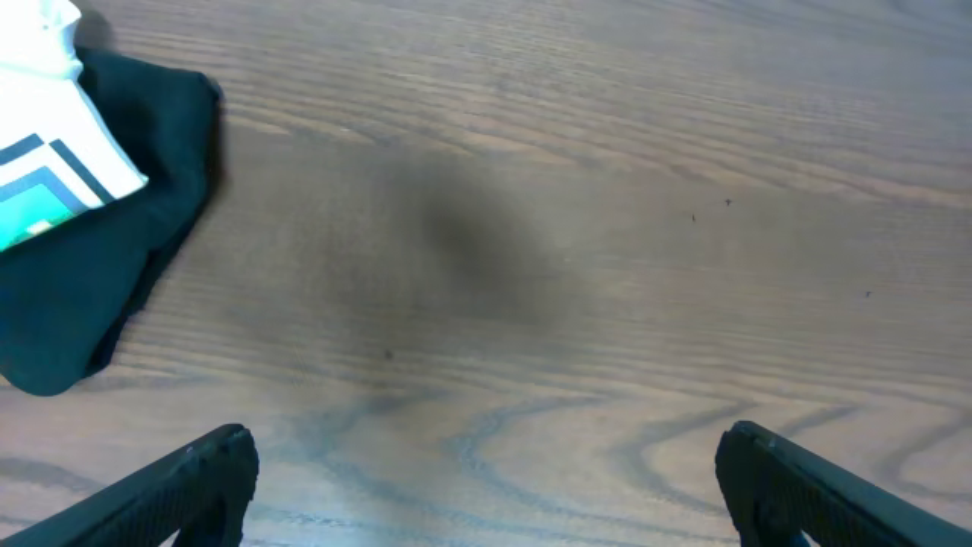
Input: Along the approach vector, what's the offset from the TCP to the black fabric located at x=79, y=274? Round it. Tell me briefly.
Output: 17 cm more.
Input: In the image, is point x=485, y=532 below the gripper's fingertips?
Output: Yes.
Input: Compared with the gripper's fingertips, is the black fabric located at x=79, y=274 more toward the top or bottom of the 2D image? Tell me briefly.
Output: The black fabric located at x=79, y=274 is nearer the top of the 2D image than the gripper's fingertips.
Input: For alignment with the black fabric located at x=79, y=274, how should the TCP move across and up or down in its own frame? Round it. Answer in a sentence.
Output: It's 23 cm left and 5 cm down in the gripper's frame.
